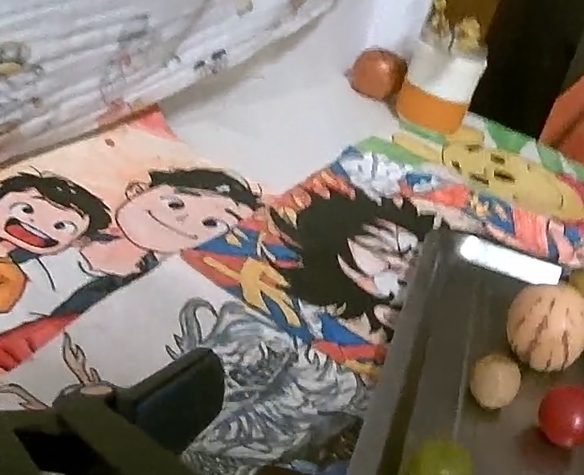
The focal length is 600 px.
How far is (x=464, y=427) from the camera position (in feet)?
0.915

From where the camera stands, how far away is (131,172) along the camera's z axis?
1.345 ft

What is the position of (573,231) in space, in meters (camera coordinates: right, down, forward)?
(0.240, -0.003, 0.471)

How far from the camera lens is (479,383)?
28.9 centimetres

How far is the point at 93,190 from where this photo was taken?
14.89 inches

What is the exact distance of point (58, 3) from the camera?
11.82 inches

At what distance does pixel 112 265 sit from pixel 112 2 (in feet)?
0.515

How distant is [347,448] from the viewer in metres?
0.248

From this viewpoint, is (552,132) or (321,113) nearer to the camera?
(321,113)

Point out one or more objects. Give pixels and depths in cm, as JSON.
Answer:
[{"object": "melon", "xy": [548, 326], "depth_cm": 31.2}, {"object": "tabletop", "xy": [46, 264], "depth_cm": 30.5}, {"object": "grape", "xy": [439, 469], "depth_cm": 22.8}, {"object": "nut", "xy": [493, 381], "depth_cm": 28.6}, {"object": "tomato", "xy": [565, 417], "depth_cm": 26.7}]

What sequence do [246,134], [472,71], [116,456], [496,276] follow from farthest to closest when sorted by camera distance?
[472,71], [246,134], [496,276], [116,456]

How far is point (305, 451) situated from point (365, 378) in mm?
65

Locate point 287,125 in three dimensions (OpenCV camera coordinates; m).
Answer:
(-0.005, -0.105, 0.560)

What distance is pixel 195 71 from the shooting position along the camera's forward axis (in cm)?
45.5

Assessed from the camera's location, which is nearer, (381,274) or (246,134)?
(381,274)

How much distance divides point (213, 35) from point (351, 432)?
32.9cm

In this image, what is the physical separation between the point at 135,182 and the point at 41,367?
7.40 inches

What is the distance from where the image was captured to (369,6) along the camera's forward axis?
0.713 metres
